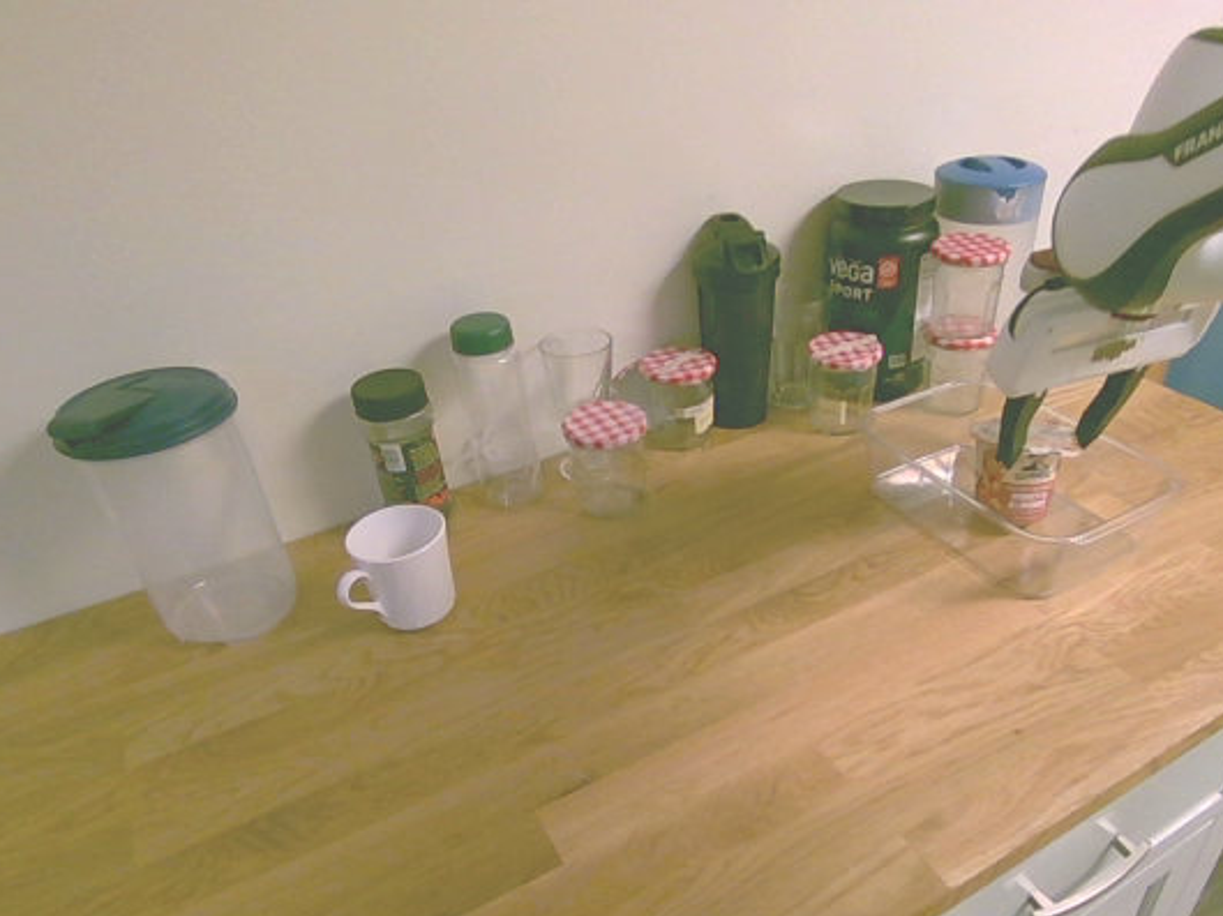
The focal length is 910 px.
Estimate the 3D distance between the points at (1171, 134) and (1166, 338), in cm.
29.0
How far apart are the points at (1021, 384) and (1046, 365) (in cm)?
2.3
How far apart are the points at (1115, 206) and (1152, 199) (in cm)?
2.3
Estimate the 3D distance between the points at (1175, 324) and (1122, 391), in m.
0.072
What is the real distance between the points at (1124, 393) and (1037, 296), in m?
0.182
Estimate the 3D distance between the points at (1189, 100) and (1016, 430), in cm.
27.4
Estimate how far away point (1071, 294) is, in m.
0.566
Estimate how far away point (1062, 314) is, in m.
0.669
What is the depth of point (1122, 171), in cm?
51.3
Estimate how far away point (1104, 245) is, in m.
0.526
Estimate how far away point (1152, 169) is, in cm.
49.5
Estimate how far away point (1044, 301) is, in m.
0.670
